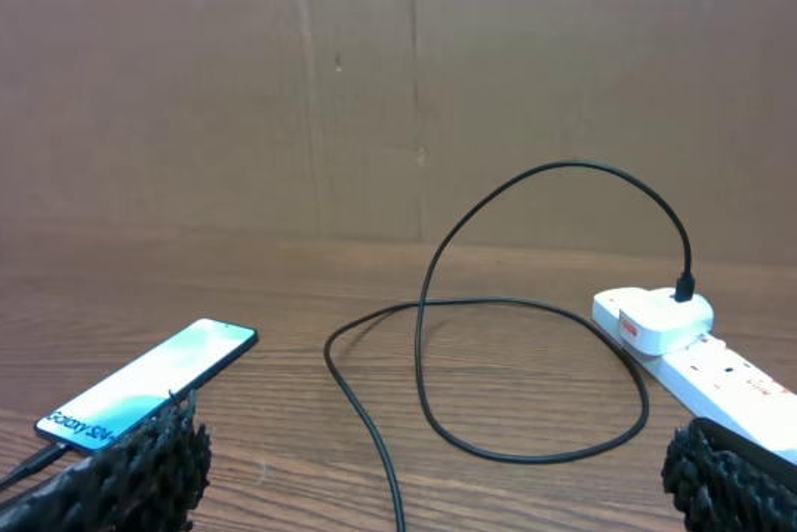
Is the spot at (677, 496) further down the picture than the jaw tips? Yes.
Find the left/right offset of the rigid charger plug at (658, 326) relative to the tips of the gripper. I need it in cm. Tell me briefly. It comes to 15.8 cm right.
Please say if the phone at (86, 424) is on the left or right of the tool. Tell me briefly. Should be left.
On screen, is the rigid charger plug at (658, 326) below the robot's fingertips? No.
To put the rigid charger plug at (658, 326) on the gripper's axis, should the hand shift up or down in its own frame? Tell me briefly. Go down.
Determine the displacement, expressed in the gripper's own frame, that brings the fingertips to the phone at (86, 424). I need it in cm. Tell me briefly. Go 26.4 cm left, 17.8 cm down and 19.3 cm forward.
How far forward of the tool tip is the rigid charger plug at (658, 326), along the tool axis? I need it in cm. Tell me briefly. I'd say 24.2 cm.
